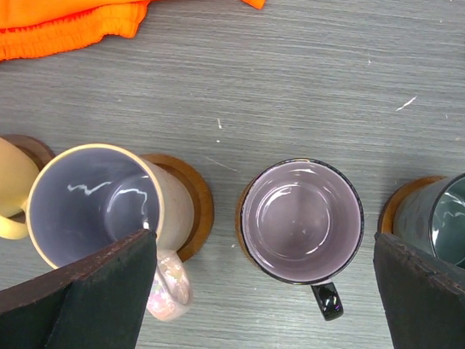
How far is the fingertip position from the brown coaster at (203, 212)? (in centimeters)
About 20.1 cm.
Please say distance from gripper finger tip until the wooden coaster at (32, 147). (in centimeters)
30.2 cm away.
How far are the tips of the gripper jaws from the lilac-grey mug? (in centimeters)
About 19.7 cm.
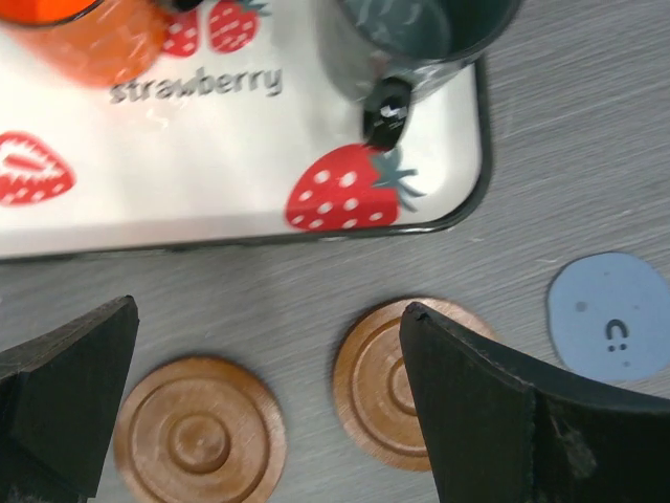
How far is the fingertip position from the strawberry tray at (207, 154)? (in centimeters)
About 16.5 cm.
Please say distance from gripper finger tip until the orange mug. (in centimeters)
17.1 cm away.
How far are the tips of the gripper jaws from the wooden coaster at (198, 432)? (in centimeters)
About 17.2 cm.
